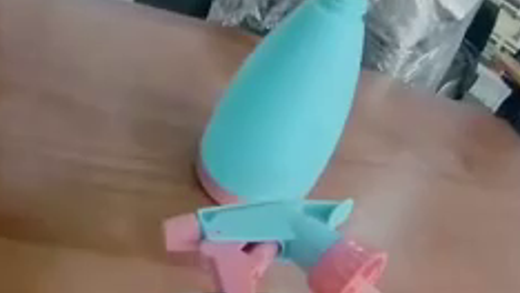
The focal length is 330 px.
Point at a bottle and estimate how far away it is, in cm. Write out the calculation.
Location: (274, 129)
Opposite edges: (239, 71), (342, 123)
Span in pixels = sqrt((342 - 239)^2 + (123 - 71)^2) = 115 px
Real span: about 6.1 cm
Distance from the camera = focal length * real span / span in pixels = 330 * 6.1 / 115 = 17.5 cm
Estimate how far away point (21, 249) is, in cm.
14.6
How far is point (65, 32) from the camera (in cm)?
30.5
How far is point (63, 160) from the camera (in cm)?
19.6
